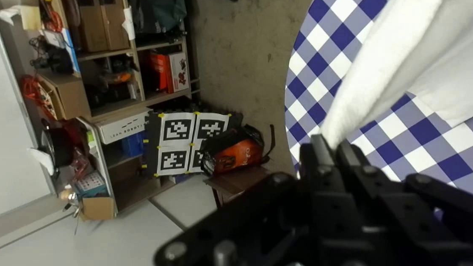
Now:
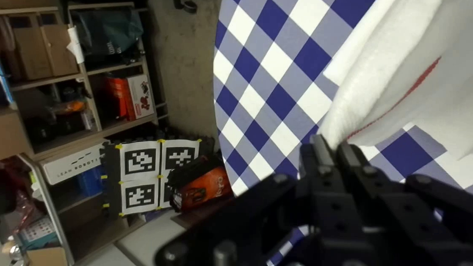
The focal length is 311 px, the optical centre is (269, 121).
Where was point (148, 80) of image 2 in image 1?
[186, 58]
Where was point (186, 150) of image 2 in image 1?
[217, 122]
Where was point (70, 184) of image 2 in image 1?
[116, 145]
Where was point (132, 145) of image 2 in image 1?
[172, 114]
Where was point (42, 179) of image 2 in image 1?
[98, 138]
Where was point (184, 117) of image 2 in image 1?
[215, 93]
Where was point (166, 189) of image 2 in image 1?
[196, 156]
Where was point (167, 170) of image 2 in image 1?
[199, 139]
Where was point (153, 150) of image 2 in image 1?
[189, 120]
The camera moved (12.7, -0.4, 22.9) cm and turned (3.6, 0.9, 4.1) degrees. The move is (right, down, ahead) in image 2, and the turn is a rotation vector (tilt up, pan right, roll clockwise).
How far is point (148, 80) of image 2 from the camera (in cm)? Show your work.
Match in image 1: (186, 58)
Lens distortion: small
With the camera's turn undone = (186, 58) rotated by (-3.6, -0.9, -4.1) degrees = (178, 84)
Disparity in x = 178 - 148 = 30 px
Pixels from centre = 178 - 269 = -91 px
Depth = (focal length * move right - pixels from centre * move ahead) / disparity = (311 * 12.7 - (-91) * 22.9) / 30 = (3949.7 - (-2083.9)) / 30 = 6033.6 / 30 = 201.1 cm
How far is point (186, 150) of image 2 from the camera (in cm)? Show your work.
Match in image 1: (217, 122)
Lens distortion: small
With the camera's turn undone = (217, 122) rotated by (-3.6, -0.9, -4.1) degrees = (213, 145)
Disparity in x = 213 - 186 = 27 px
Pixels from centre = 213 - 269 = -56 px
Depth = (focal length * move right - pixels from centre * move ahead) / disparity = (311 * 12.7 - (-56) * 22.9) / 27 = (3949.7 - (-1282.4)) / 27 = 5232.1 / 27 = 193.8 cm
